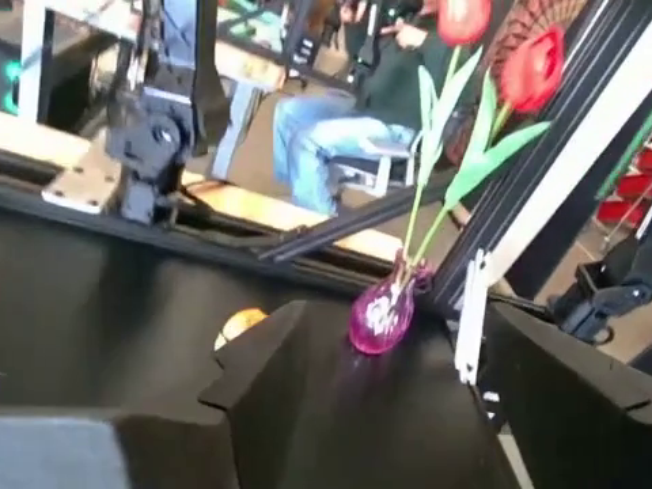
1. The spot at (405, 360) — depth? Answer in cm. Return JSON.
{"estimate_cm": 46.1}
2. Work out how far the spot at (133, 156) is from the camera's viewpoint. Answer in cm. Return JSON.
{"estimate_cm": 41.4}
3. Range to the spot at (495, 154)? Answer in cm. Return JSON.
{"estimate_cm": 29.6}
